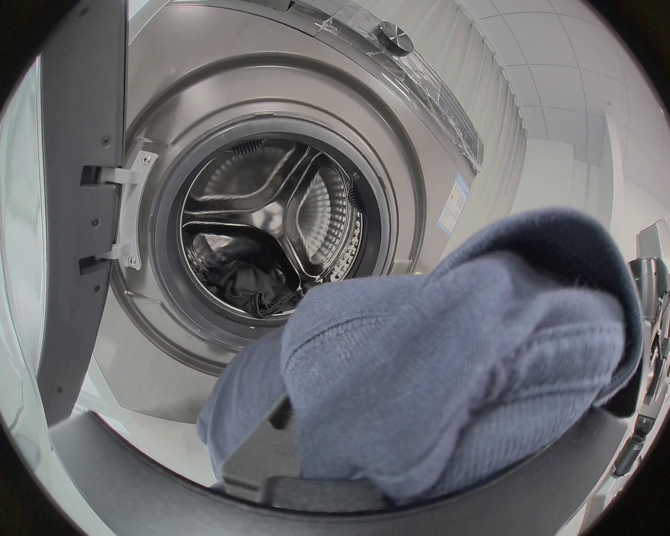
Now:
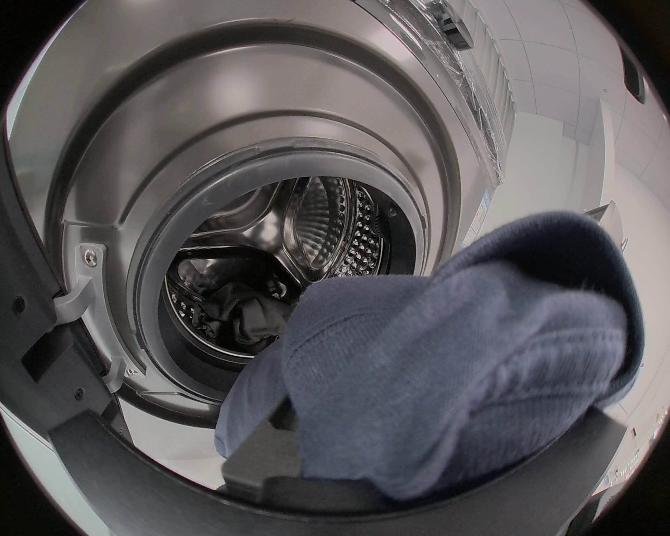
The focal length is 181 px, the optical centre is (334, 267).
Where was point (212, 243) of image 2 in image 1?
[226, 221]
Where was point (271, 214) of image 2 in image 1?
[277, 203]
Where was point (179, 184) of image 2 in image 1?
[213, 128]
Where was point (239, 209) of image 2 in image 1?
[251, 194]
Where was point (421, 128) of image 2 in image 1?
[370, 112]
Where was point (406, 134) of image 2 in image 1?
[357, 116]
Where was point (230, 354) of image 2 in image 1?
[215, 299]
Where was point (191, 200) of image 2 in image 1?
[217, 135]
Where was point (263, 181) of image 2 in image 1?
[257, 131]
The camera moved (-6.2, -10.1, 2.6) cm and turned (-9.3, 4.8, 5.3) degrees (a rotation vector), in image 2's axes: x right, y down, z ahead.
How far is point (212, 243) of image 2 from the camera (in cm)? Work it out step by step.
Match in image 1: (226, 221)
Lens distortion: too large to triangulate
Estimated depth: about 33.9 cm
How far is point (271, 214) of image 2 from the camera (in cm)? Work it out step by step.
Match in image 1: (277, 203)
Lens distortion: small
Corrected for the turn = (277, 203) rotated by (9.3, -4.8, -5.3) degrees = (247, 172)
Disparity in y = 172 - 214 = -42 px
Pixels from centre = 172 - 267 = -95 px
Depth = (focal length * move down - pixels from centre * move ahead) / disparity = (181 * (-10.1) - (-95) * 2.6) / (-42) = (-1828.1 - (-247)) / (-42) = -1581.1 / (-42) = 37.6 cm
